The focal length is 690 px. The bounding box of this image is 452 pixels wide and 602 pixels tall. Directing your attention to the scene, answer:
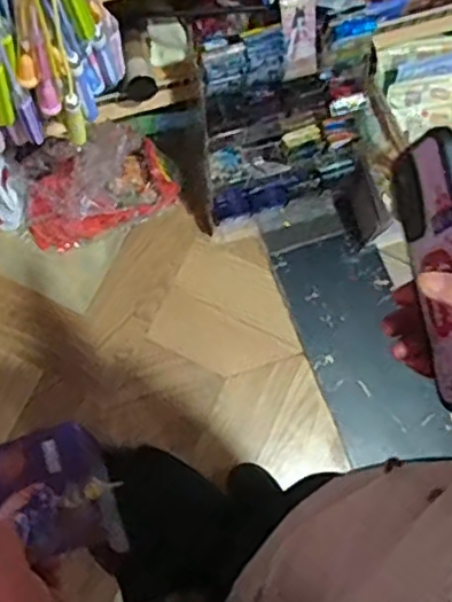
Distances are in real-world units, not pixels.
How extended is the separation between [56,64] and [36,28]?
0.06 metres

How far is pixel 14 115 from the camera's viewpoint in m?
0.87

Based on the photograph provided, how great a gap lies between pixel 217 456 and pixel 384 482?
0.97 m

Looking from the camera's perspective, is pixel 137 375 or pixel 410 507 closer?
pixel 410 507

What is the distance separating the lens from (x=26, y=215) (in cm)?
131.7

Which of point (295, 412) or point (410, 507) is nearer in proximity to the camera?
point (410, 507)

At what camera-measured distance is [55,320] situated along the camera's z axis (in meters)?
1.32

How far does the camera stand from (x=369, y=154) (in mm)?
1290

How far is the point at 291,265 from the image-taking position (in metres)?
1.38

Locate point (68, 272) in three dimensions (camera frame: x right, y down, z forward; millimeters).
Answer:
(-316, -58, 1349)

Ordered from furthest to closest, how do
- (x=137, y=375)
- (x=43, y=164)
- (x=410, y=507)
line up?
(x=137, y=375), (x=43, y=164), (x=410, y=507)

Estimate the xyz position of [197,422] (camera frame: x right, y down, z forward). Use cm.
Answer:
(-5.8, 23.2, 133.7)

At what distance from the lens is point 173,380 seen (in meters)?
1.33

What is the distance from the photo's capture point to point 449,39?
1.29m

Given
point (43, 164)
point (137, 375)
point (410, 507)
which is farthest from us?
point (137, 375)

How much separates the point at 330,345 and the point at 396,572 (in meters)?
1.11

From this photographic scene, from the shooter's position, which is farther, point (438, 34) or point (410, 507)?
point (438, 34)

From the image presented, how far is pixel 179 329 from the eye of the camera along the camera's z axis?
1.34m

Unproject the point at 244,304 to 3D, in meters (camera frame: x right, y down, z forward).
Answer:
(0.032, 0.005, 1.363)

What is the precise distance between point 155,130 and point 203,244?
244 millimetres

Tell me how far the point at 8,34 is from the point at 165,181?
0.53 m

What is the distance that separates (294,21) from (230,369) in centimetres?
63.7

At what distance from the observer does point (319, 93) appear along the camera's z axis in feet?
3.79
